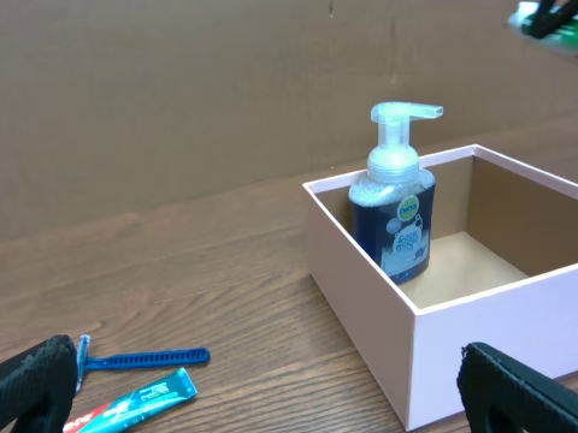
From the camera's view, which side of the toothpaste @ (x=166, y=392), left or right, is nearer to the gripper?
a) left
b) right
b) right
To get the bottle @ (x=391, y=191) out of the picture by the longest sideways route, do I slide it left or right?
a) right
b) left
b) left
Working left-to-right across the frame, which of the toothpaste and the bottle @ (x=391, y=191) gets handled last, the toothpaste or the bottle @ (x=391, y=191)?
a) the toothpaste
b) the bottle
b) the bottle
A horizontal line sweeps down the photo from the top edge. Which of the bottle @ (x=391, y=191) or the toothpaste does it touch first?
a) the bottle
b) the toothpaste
a) the bottle
